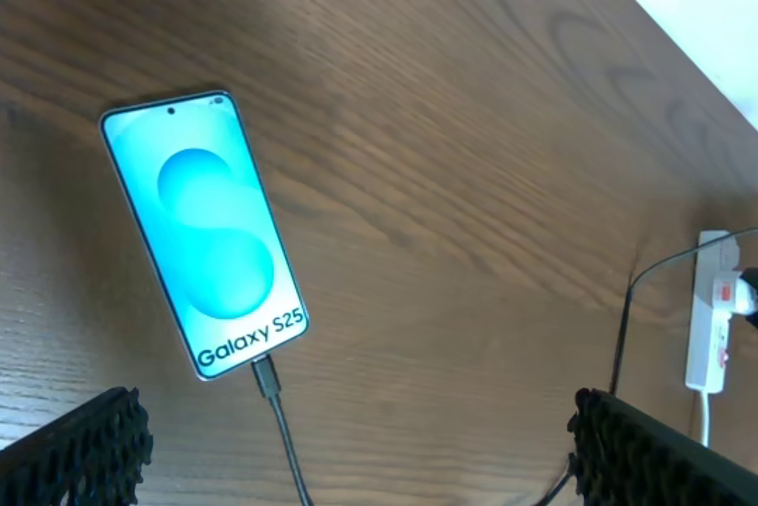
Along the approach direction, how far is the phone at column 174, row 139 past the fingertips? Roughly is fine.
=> around 166 millimeters
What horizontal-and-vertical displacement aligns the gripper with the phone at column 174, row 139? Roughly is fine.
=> left 99 millimeters, up 22 millimeters
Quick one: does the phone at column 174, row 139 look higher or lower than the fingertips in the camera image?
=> higher
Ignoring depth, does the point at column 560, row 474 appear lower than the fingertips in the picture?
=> yes
